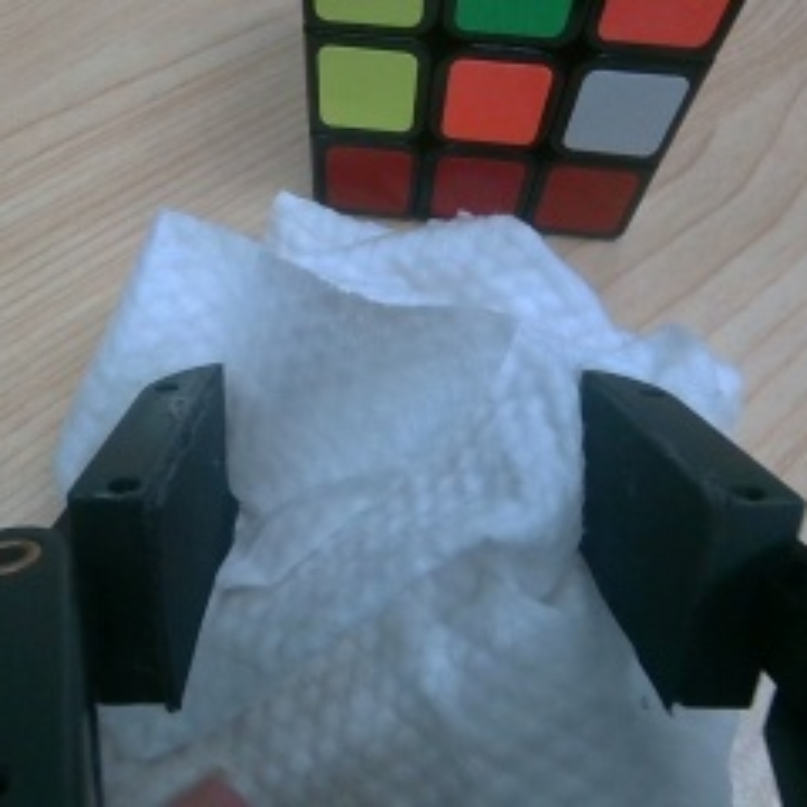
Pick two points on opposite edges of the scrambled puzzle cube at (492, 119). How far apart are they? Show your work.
Real size: about 5.5 cm
Opposite edges: (311, 119), (680, 119)
Size in the image = 680 - 311 = 369 px
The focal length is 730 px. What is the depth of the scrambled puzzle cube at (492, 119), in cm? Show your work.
Distance from the camera = focal length * real size / size in the image = 730 * 5.5 / 369 = 10.9 cm
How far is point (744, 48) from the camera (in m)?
0.153
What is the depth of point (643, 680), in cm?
8.1
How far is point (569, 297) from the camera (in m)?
0.102
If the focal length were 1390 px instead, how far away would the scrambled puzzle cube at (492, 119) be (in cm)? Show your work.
Distance from the camera = focal length * real size / size in the image = 1390 * 5.5 / 369 = 20.7 cm
